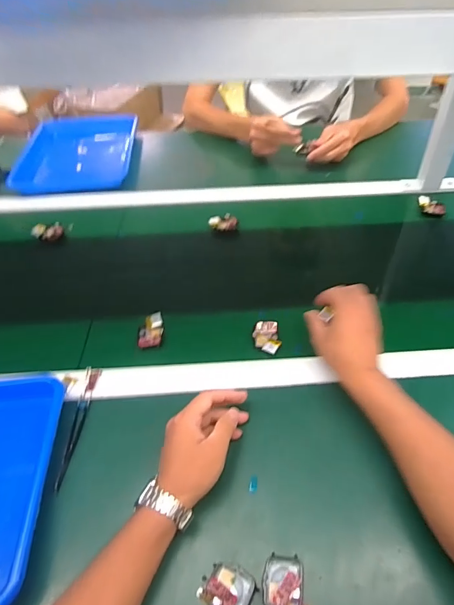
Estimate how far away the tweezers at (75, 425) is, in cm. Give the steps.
Edges: (92, 370), (56, 493)
True span parallel to the image plane ≈ 16.2 cm
Span in the image = √((92 - 56)² + (493 - 370)²) = 128 px
Focal length ≈ 390 px
Depth = focal length · true span / span in the image = 390 · 16.2 / 128 = 49.4 cm
